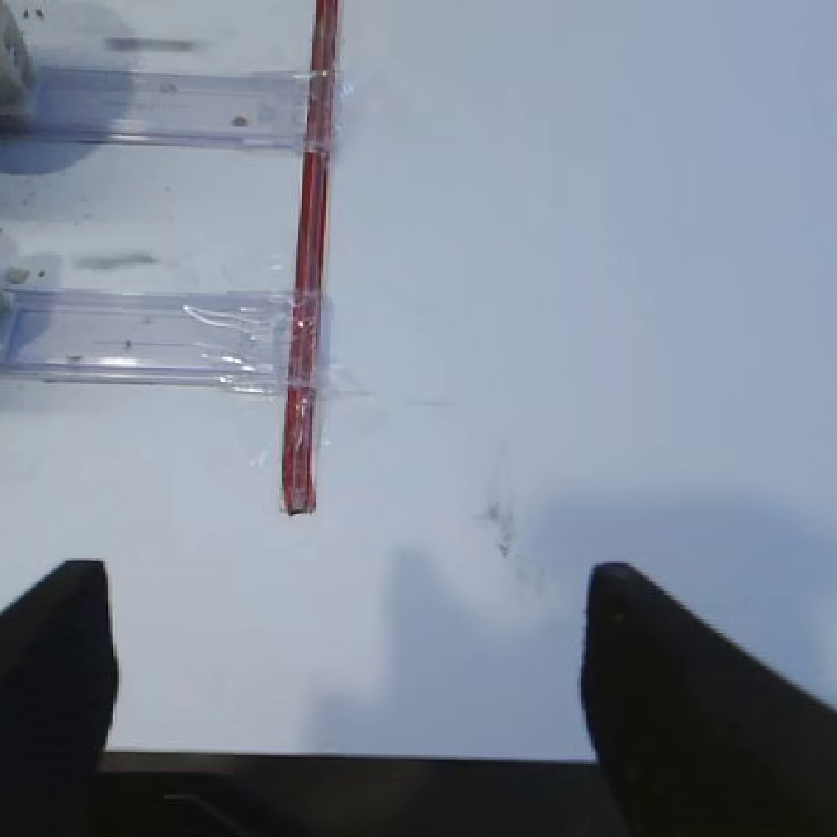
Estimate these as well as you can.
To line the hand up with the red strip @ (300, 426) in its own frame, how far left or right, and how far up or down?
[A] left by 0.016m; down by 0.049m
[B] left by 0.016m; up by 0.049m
A
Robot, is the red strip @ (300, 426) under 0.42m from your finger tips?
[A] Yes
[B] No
A
